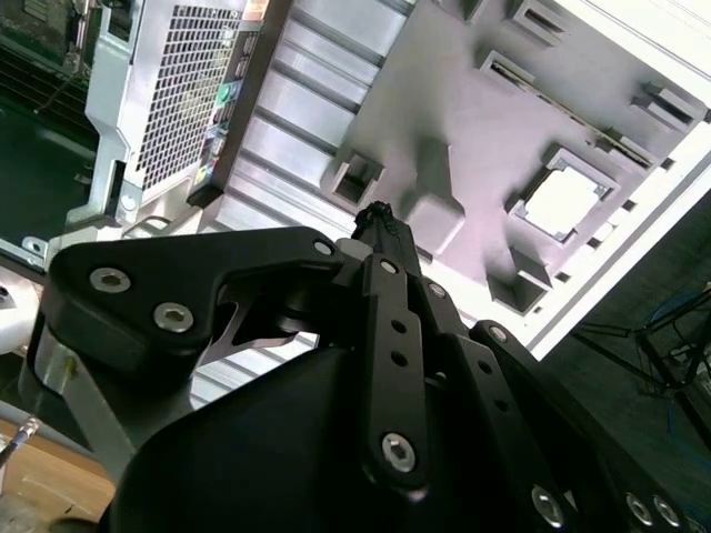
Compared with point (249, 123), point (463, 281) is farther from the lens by 0.054 m.
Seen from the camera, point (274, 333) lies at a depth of 0.112 m.
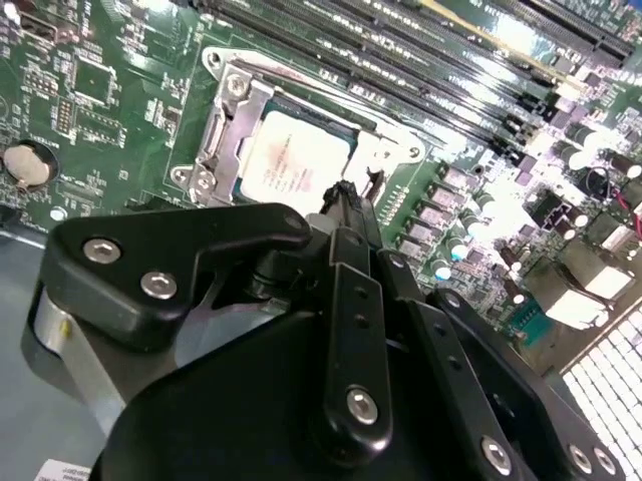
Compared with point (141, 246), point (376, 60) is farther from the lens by 0.081 m.
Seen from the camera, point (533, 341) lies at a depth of 0.224 m.
